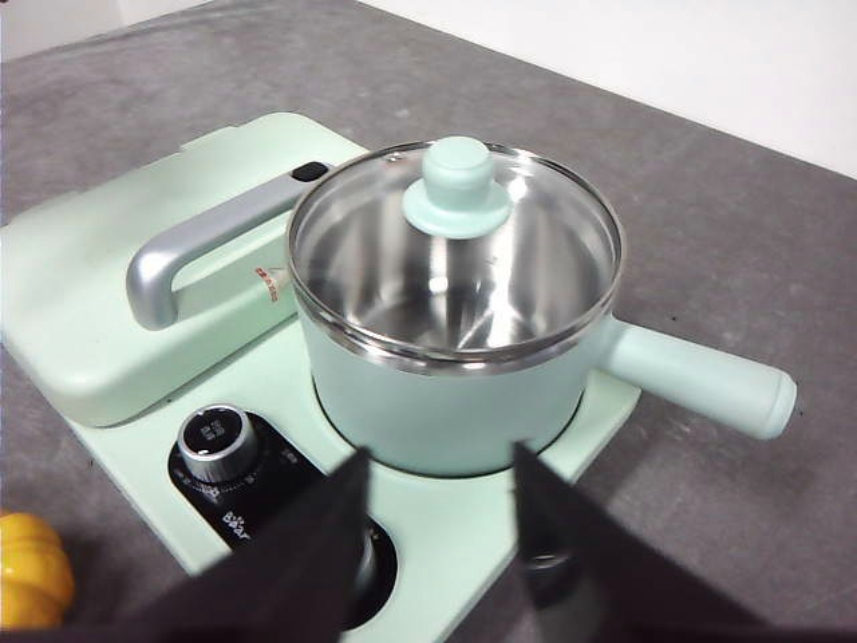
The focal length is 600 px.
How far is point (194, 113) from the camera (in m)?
0.65
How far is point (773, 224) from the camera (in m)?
0.53
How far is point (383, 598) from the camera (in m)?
0.25
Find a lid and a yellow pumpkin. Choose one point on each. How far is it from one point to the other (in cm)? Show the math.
Lid: pixel (433, 227), depth ≈ 26.2 cm
Yellow pumpkin: pixel (36, 588), depth ≈ 26.8 cm
Gap in the image plane ≈ 23.9 cm
Depth gap = 26.8 − 26.2 = 0.6 cm
Straight-line distance = √(gap in the image plane² + depth gap²) = √(23.9² + 0.6²) = 23.9 cm
